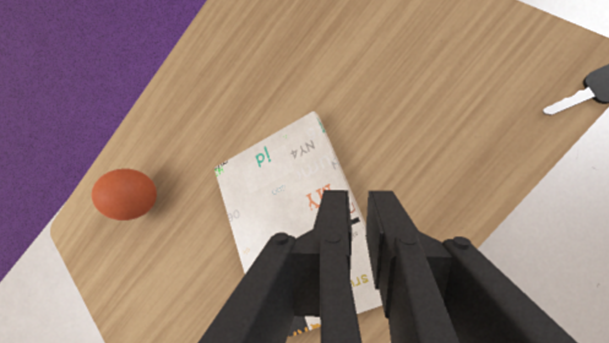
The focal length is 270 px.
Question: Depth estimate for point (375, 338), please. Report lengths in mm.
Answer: It's about 202 mm away.

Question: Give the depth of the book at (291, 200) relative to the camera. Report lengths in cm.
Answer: The camera is 24.3 cm from the book at (291, 200).

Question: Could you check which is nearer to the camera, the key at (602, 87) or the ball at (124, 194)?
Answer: The key, I think.

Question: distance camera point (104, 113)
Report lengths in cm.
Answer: Roughly 186.9 cm.

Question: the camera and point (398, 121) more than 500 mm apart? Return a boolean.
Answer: False

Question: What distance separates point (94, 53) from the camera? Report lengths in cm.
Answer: Depth: 204.2 cm.

